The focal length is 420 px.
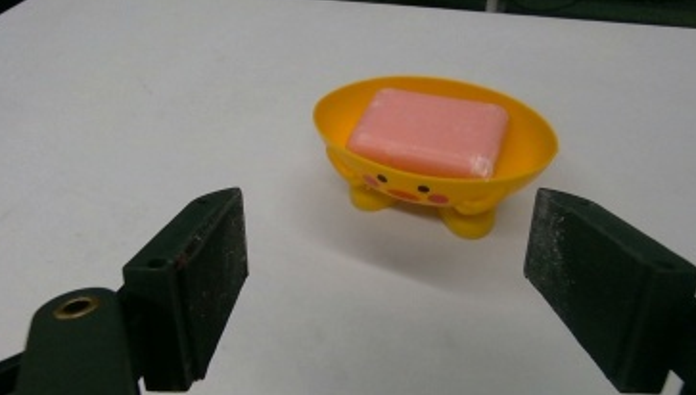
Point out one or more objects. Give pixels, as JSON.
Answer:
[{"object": "small orange dish", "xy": [524, 165]}]

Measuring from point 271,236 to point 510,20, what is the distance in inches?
11.56

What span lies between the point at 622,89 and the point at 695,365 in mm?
290

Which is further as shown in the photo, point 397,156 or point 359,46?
point 359,46

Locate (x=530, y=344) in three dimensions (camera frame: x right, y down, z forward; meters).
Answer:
(0.086, 0.069, 0.193)

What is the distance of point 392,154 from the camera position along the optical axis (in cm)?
20.8

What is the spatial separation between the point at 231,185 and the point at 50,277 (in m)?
0.123

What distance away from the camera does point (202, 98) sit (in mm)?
357

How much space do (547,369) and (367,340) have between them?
83 mm

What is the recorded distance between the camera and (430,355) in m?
0.196

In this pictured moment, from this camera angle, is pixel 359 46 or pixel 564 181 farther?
pixel 359 46

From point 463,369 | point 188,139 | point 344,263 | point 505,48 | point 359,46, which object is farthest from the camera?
point 359,46

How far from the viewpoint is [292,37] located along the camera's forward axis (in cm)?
40.4

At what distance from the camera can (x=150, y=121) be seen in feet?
1.140

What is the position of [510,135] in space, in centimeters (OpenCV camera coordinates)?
(8.7, -3.3, 22.0)

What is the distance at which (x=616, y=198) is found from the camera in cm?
23.8

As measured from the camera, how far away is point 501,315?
0.204 m

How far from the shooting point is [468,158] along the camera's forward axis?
197mm
